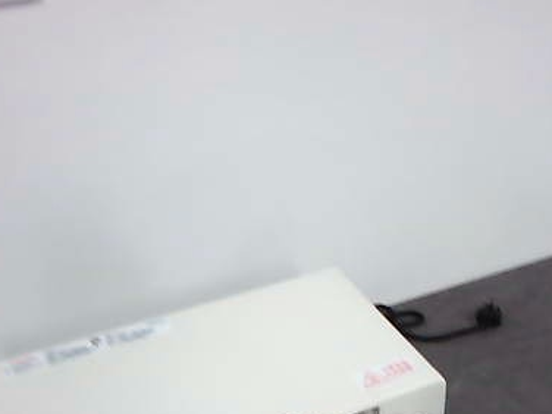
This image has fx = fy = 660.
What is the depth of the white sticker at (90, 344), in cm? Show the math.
True size ≈ 14.8 cm
Edge pixels: (6, 369), (168, 323)
Apparent size = √((168 − 6)² + (369 − 323)²) = 168 px
Distance from the camera = focal length × true size / apparent size = 660 × 14.8 / 168 = 58.1 cm
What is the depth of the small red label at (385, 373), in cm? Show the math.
True size ≈ 4.6 cm
Edge pixels: (361, 382), (411, 365)
Apparent size = √((411 − 361)² + (382 − 365)²) = 53 px
Distance from the camera = focal length × true size / apparent size = 660 × 4.6 / 53 = 57.3 cm
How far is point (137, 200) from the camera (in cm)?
78.0
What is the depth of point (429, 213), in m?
0.95
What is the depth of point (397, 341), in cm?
58.7
